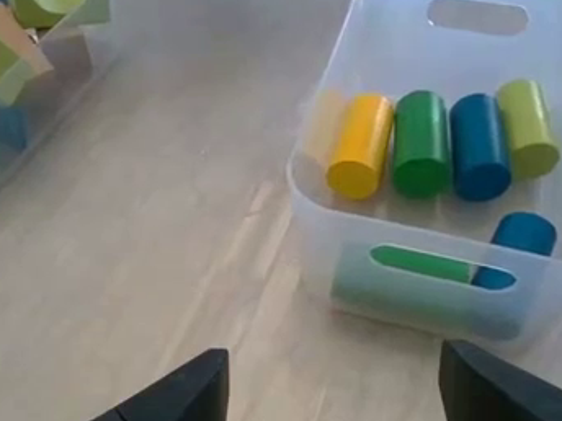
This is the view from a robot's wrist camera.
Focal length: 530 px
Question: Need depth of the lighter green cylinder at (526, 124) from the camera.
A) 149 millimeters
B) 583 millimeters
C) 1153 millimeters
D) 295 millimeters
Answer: D) 295 millimeters

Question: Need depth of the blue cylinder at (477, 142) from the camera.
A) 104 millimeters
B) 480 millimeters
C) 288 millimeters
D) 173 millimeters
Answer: C) 288 millimeters

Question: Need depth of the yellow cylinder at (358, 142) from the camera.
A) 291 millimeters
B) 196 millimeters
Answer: A) 291 millimeters

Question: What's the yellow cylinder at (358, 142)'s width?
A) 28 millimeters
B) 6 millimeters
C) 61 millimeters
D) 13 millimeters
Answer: A) 28 millimeters

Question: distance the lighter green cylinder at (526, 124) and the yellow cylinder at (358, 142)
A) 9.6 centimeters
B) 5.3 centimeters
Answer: A) 9.6 centimeters

